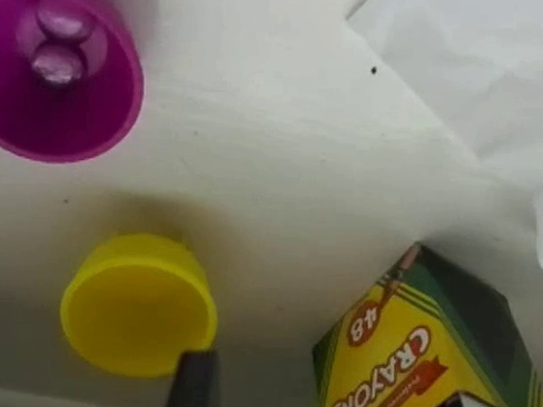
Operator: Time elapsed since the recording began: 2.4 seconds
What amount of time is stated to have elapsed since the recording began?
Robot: The stated elapsed time is 2.4 seconds.
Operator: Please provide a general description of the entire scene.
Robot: The photograph shows a pale surface with a purple cup holding shiny items at the upper left and a yellow cup-like object at the lower left. A green and yellow crayon box is at the lower right, and a white sheet of paper lies at the upper right. Dark shapes intrude at the bottom edge of the view.
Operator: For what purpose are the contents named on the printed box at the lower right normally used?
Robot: They are normally used for drawing and colouring.
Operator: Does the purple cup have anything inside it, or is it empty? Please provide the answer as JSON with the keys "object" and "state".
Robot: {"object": "purple cup", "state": "has something inside"}
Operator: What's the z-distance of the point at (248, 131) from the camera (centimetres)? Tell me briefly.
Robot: The depth at the point at (248, 131) is 30.1 cm.
